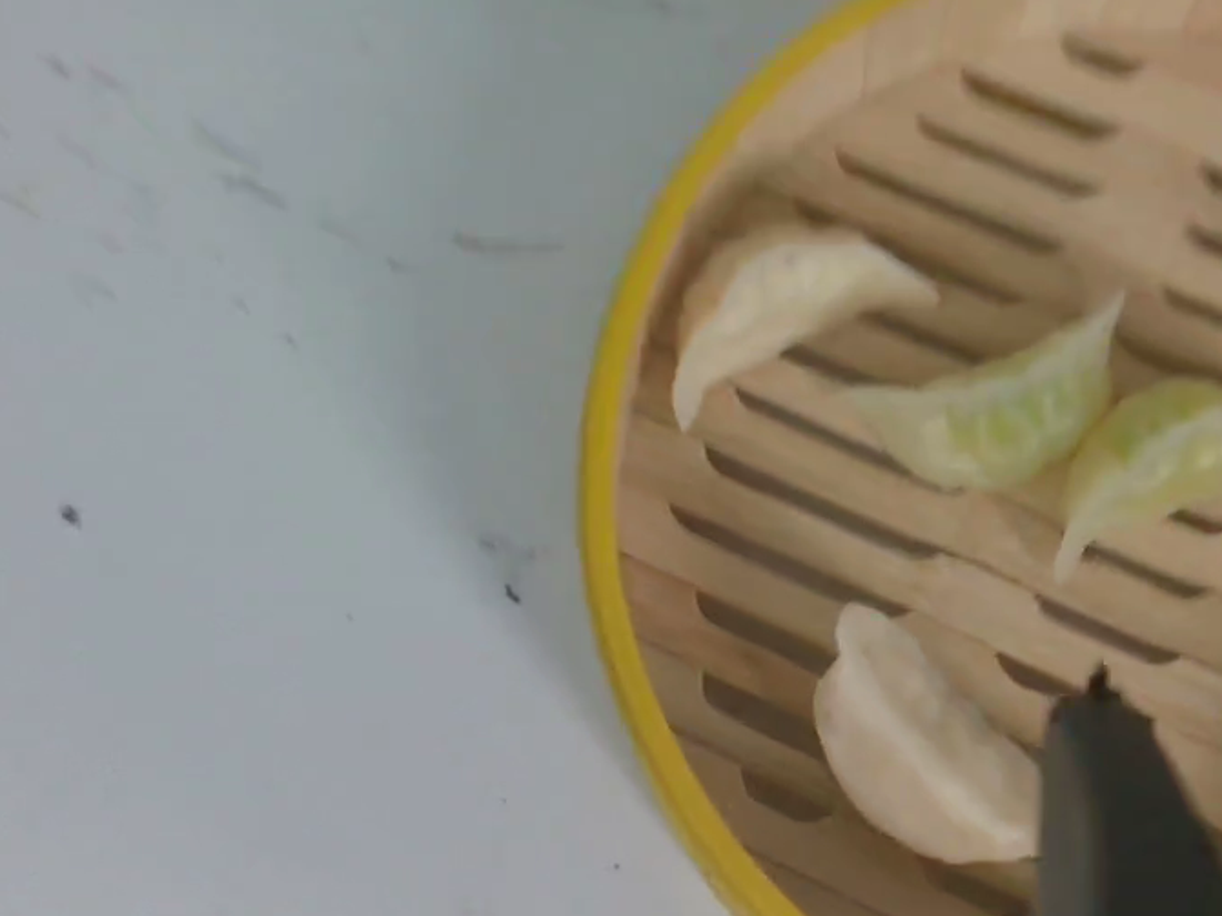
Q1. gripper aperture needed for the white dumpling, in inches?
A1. 1.2 inches

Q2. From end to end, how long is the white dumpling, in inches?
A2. 1.9 inches

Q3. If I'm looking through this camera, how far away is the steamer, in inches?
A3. 13.2 inches

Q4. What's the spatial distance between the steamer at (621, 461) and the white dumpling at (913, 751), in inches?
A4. 3.2 inches

